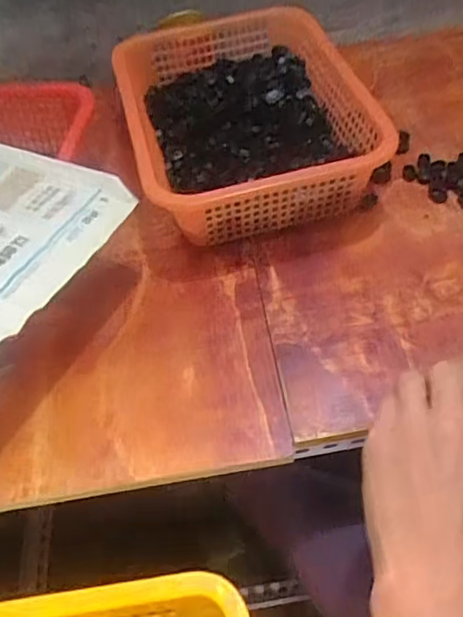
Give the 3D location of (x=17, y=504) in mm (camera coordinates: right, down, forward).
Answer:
(-170, 156, 458)

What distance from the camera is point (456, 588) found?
289 mm

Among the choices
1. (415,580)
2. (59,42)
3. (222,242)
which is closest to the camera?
(415,580)

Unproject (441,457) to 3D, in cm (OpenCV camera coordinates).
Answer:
(11.8, 8.4, 31.7)

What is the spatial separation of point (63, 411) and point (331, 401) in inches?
9.19

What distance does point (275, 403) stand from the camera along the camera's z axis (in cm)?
49.2

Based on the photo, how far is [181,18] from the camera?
0.742m

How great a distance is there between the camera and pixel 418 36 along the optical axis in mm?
805

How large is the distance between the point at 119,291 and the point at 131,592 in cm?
27.7

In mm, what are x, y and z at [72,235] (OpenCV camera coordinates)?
(-140, -64, 511)

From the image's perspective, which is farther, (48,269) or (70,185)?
(70,185)

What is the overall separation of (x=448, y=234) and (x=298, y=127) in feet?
0.735

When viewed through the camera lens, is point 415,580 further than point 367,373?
No

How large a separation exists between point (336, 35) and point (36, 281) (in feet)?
1.852

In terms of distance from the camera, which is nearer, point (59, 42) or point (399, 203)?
point (399, 203)

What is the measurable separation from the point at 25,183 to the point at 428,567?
467mm

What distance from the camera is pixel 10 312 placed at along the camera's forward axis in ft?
1.464

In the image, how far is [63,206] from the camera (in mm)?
528

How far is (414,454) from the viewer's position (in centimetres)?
32.6

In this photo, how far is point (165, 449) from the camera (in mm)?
475

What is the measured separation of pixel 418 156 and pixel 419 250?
14.4cm

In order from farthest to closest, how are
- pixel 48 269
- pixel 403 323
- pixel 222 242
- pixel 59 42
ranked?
pixel 59 42
pixel 222 242
pixel 403 323
pixel 48 269

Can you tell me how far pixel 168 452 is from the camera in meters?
0.472
